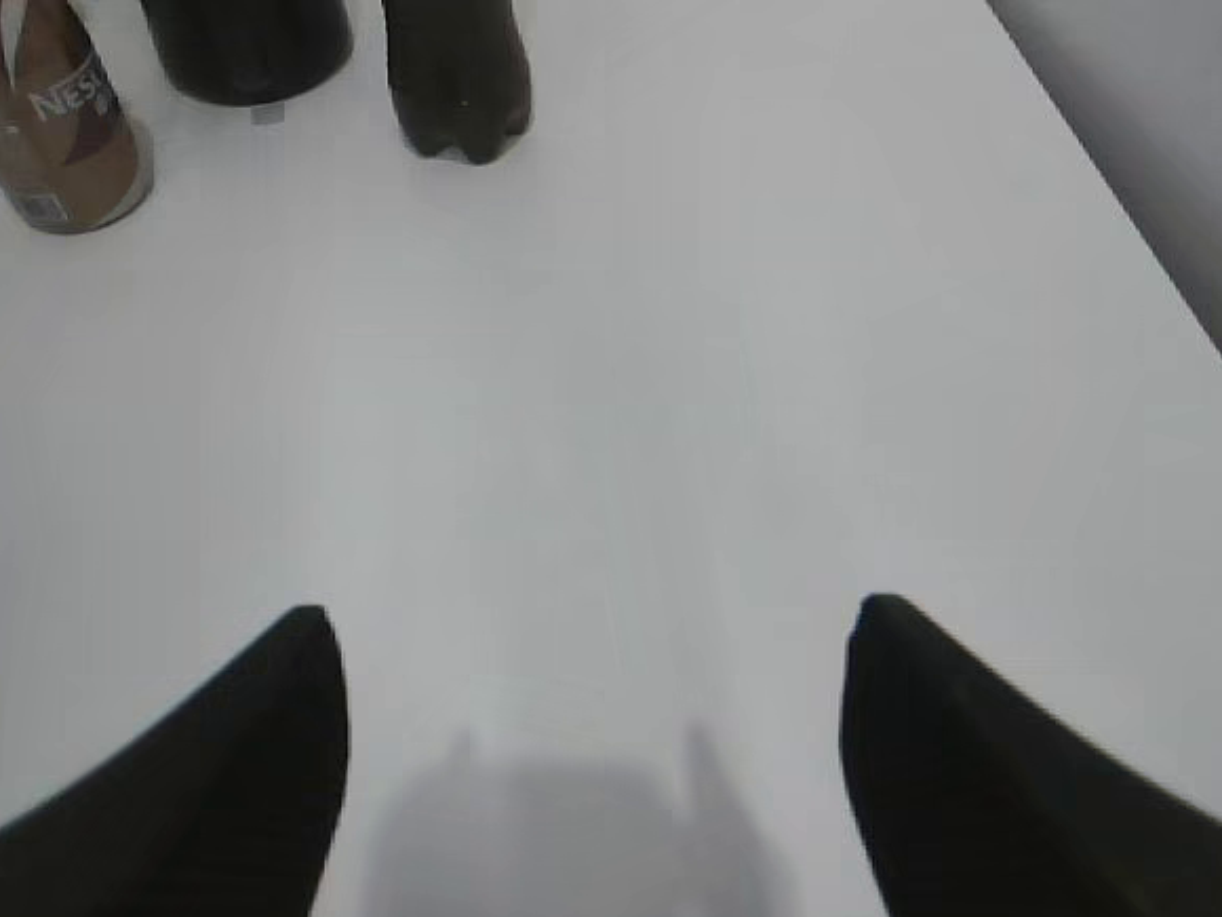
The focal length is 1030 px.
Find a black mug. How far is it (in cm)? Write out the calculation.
Pixel: (228, 51)
Opposite edges: (159, 52), (350, 52)
Apparent size = 350 − 159 = 191 px
Actual size ≈ 8.1 cm
Distance = focal length × actual size ÷ apparent size = 1030 × 8.1 ÷ 191 = 43.7 cm
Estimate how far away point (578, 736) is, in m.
0.288
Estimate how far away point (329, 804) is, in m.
0.113
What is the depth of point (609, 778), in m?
0.280
